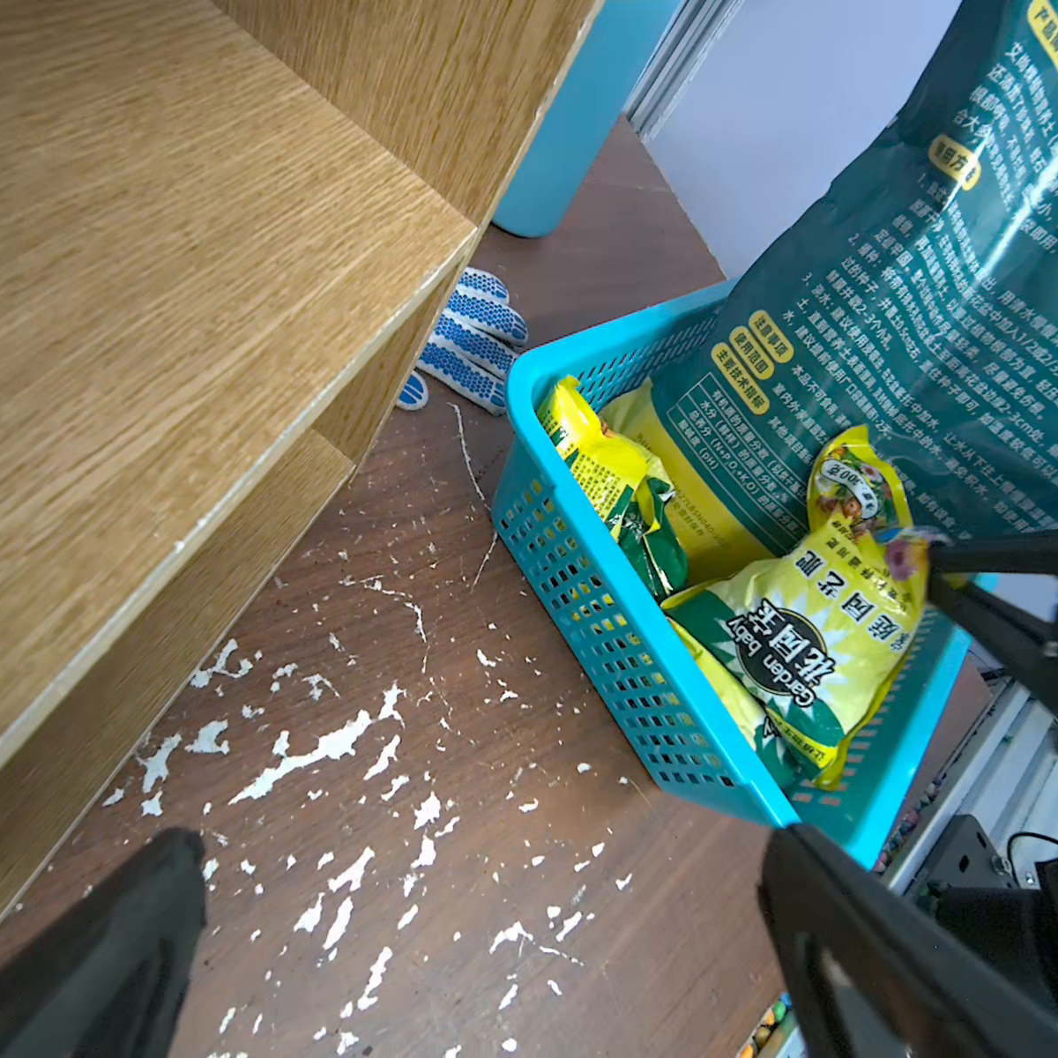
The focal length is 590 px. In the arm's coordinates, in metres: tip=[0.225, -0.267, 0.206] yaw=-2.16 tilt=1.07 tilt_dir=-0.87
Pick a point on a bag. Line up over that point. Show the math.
Bag: pixel (803, 642)
Going straight down, the gripper lands at: (262, 882)
Error right in the picture ≈ 0.213 m
Error up in the picture ≈ 0.092 m
Picture right, in the arm's axes = (cos(yaw), sin(yaw)) = (cos(-2.16), sin(-2.16)) = (-0.556, -0.831)
Picture up, in the arm's axes = (-sin(yaw), cos(yaw)) = (0.831, -0.556)
Move = error right * picture right + error up * picture up = 0.213 * (-0.556, -0.831) + 0.092 * (0.831, -0.556) = (-0.042, -0.228) m
Target = tip + move = (0.225, -0.267) + (-0.042, -0.228) = (0.183, -0.495) m
Length of the move = sqrt((-0.042)^2 + (-0.228)^2) = 0.232 m
Already lined up (within 0.02 m)? 0.232 >= 0.02, so no
